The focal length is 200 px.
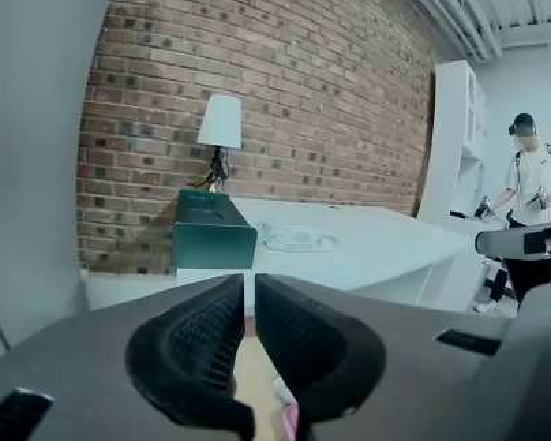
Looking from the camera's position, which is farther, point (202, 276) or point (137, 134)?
point (137, 134)

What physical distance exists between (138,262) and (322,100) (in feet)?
3.980

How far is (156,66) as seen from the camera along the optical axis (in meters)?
0.566

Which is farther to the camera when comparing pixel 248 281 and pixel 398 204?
pixel 398 204

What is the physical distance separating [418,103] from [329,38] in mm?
1028

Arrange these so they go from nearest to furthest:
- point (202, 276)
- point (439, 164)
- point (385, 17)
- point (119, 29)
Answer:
point (202, 276) → point (119, 29) → point (385, 17) → point (439, 164)

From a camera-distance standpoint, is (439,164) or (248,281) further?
(439,164)

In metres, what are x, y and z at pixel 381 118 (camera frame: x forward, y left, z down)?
(1.201, -0.727, -0.646)

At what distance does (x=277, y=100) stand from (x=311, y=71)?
26.7cm

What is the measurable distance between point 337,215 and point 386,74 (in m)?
1.077

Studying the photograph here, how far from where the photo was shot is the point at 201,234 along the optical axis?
32.9cm

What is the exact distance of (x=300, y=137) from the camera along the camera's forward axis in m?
0.970

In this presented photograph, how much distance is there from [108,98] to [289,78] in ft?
2.667

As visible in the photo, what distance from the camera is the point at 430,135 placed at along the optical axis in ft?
5.179

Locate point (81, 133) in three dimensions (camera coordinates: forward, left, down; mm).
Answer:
(531, 741, -299)

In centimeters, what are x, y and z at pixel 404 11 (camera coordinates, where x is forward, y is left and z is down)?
(104.6, -117.9, -164.0)

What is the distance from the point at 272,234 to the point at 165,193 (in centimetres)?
55.3

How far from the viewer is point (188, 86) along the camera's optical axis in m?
0.657

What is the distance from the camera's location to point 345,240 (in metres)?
0.632

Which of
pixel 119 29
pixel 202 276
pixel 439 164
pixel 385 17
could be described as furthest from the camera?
pixel 439 164

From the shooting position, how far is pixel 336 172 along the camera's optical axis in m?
1.152

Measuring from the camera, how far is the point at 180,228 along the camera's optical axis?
1.019 ft

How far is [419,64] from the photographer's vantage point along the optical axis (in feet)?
4.181
